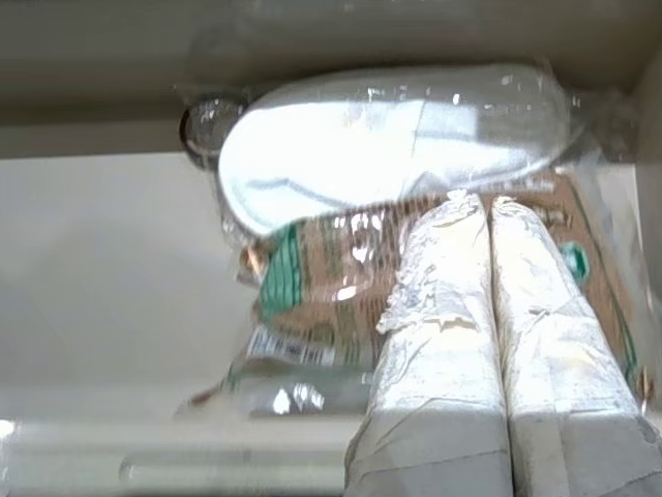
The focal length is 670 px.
Q: Depth of the brown-and-green printed bag at 320,284 from the viewer? A rough figure will do. Reply in plain English.
A: The distance between the lens and the brown-and-green printed bag at 320,284 is 47 cm.
Q: Depth of the spot at pixel 316,44 from the viewer? A rough figure will do. Reply in plain English.
A: The distance between the lens and the spot at pixel 316,44 is 48 cm.
Q: Depth of the spot at pixel 497,128 from the viewer? A rough figure will do. Reply in plain English.
A: The distance between the lens and the spot at pixel 497,128 is 50 cm.
Q: Depth of the spot at pixel 144,327 from the viewer? A rough figure will do. Reply in plain English.
A: The distance between the lens and the spot at pixel 144,327 is 56 cm.
Q: Depth of the spot at pixel 34,76 from the viewer? A rough figure will do. Reply in plain English.
A: The distance between the lens and the spot at pixel 34,76 is 55 cm.
Q: Depth of the spot at pixel 146,31 from the viewer? A rough figure will do. Reply in plain English.
A: The distance between the lens and the spot at pixel 146,31 is 48 cm.
Q: Work out how far the spot at pixel 480,172 is from the camera's viewpoint. A rough figure will do. Reply in plain English.
A: Looking through the camera, the spot at pixel 480,172 is about 50 cm away.
Q: What is the distance between the camera and the spot at pixel 298,22? A rough figure will do. Reply in plain English.
A: The spot at pixel 298,22 has a depth from the camera of 46 cm.
